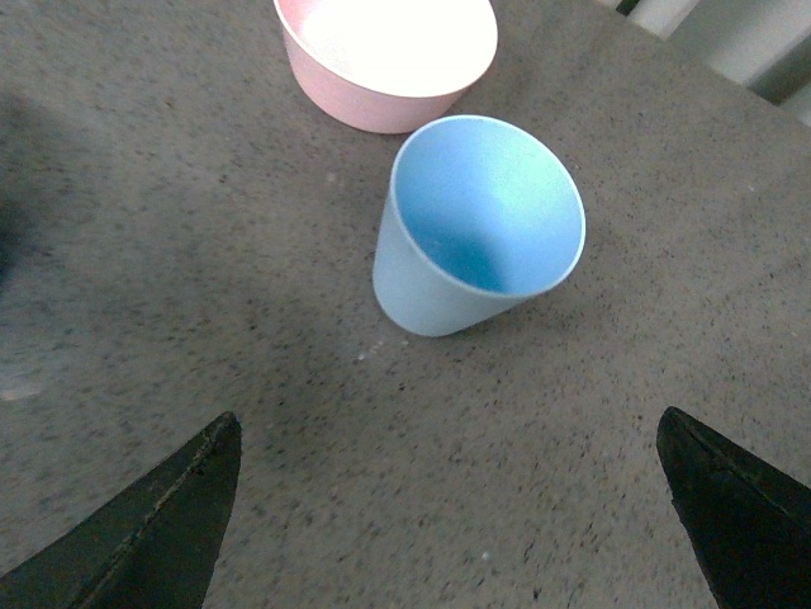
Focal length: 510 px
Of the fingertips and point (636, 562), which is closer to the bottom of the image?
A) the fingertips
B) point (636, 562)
B)
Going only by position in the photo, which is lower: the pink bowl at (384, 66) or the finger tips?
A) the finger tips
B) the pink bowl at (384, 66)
A)
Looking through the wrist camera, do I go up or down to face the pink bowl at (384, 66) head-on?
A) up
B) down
A)
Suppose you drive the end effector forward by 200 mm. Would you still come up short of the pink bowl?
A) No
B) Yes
B)
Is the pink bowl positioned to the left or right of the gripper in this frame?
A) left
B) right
A)
